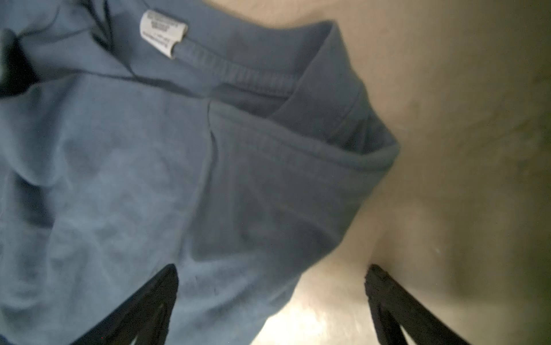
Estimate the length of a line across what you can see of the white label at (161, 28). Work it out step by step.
Actual span ≈ 1.7 cm
Edges: (152, 45), (168, 17)
Span in pixels = √((168 − 152)² + (45 − 17)²) = 32 px
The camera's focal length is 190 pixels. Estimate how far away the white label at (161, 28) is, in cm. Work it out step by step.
Distance from the camera = focal length × actual span ÷ span in pixels = 190 × 1.7 ÷ 32 = 10.1 cm
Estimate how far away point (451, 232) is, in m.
0.091
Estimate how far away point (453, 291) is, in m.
0.092
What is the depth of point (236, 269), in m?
0.111
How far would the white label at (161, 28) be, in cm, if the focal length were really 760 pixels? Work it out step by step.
Distance from the camera = focal length × actual span ÷ span in pixels = 760 × 1.7 ÷ 32 = 40.4 cm
